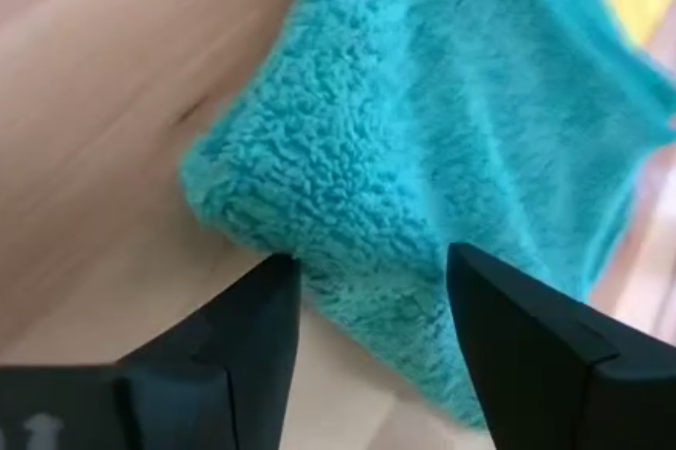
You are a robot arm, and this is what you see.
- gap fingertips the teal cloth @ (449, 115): 2.1 in
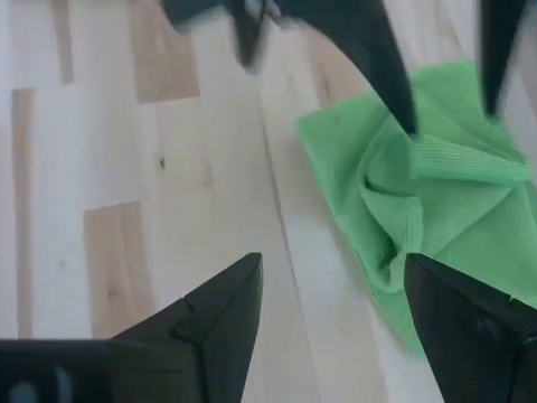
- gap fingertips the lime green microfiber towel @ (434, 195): 6.4 in
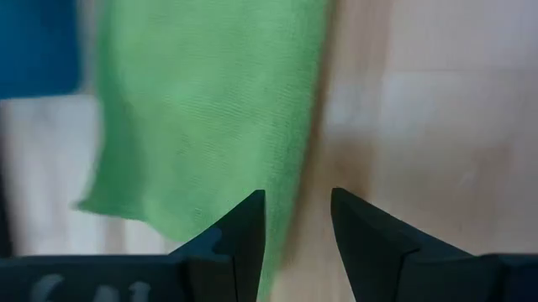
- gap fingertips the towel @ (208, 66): 3.4 in
